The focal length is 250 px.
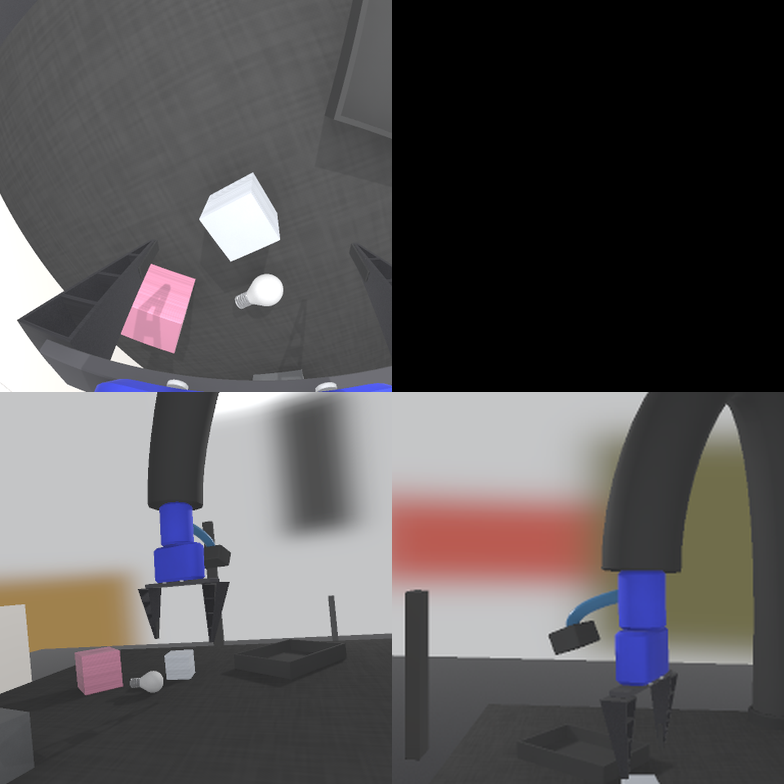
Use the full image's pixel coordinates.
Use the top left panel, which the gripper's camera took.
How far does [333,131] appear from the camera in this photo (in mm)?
136

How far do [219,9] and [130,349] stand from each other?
370 mm

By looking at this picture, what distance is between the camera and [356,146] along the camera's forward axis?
0.444 feet

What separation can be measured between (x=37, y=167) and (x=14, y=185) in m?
0.051

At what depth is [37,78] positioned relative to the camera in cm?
17.1

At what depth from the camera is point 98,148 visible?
0.180m

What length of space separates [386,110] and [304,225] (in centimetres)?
9.8

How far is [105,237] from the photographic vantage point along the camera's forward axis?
0.703 ft

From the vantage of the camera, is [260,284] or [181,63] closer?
[181,63]

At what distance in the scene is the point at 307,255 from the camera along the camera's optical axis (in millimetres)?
175

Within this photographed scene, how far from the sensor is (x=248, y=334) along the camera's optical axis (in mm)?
229

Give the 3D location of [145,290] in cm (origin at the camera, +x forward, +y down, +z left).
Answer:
(18.5, 7.1, 4.1)

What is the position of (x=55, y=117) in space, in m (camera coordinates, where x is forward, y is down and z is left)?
(0.180, -0.061, 0.117)

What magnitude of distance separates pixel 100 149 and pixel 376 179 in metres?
0.197

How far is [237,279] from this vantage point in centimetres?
19.9

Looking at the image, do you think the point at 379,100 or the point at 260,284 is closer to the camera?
the point at 379,100
